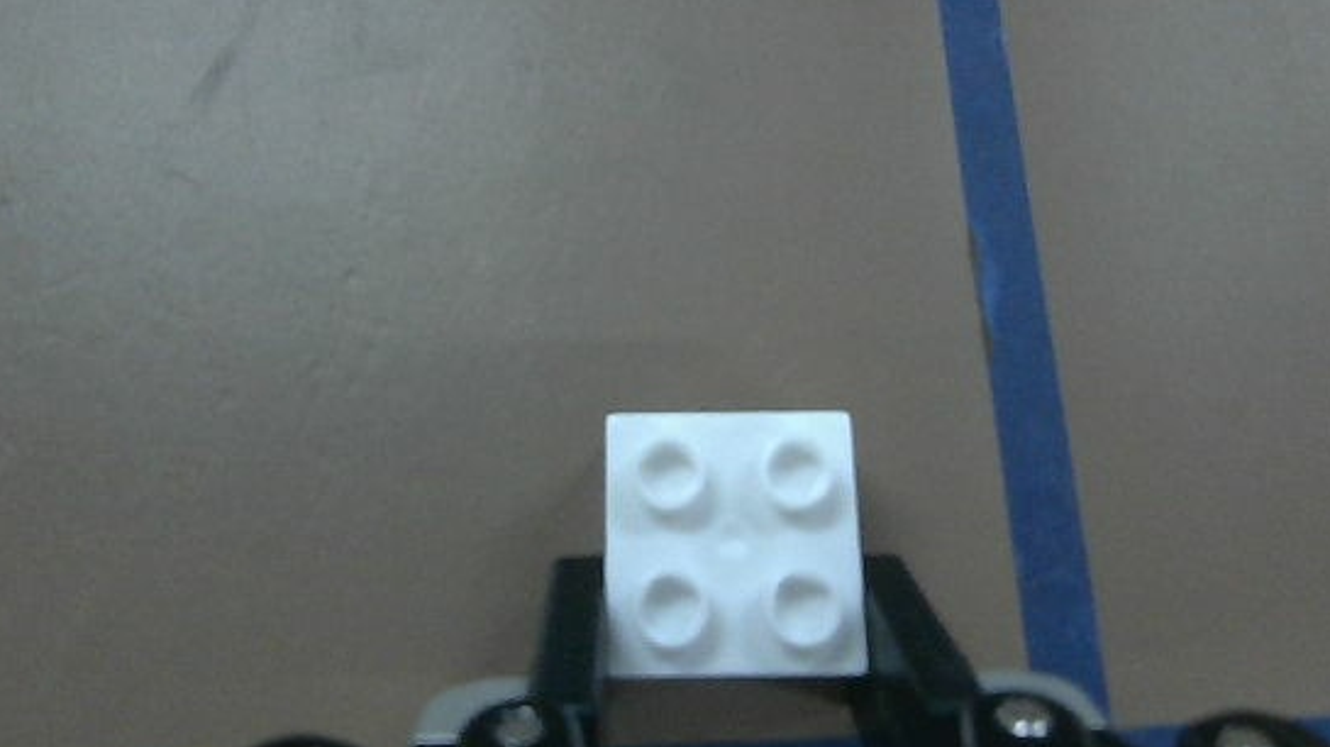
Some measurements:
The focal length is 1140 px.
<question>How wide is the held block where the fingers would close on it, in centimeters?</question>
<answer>3.2</answer>
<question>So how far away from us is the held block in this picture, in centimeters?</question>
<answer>14.3</answer>
